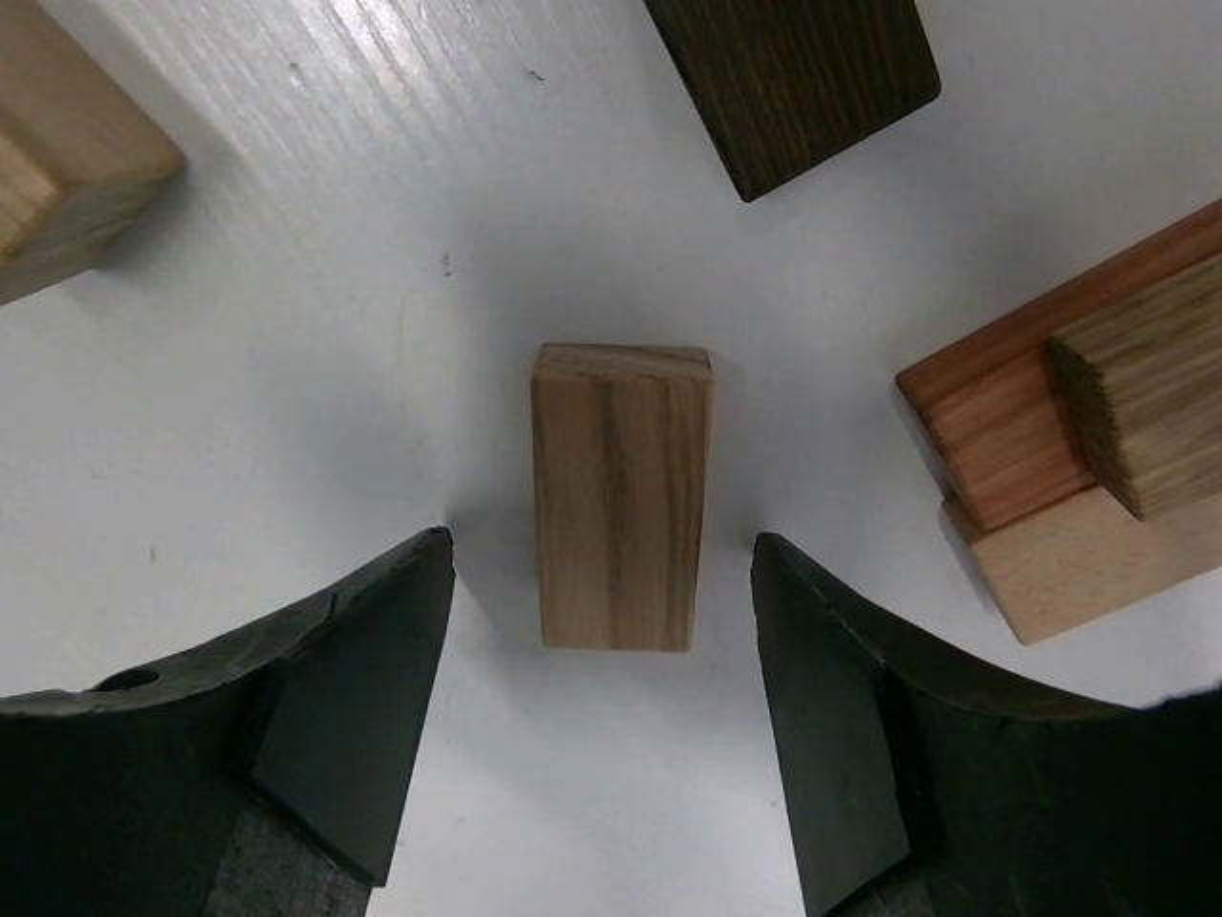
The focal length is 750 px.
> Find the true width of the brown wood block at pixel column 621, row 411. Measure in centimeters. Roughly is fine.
3
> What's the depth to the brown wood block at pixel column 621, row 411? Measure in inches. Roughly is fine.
5
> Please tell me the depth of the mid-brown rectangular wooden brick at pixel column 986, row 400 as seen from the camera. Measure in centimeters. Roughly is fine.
12
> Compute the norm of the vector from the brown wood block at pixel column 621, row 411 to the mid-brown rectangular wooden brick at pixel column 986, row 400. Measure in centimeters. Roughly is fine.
6
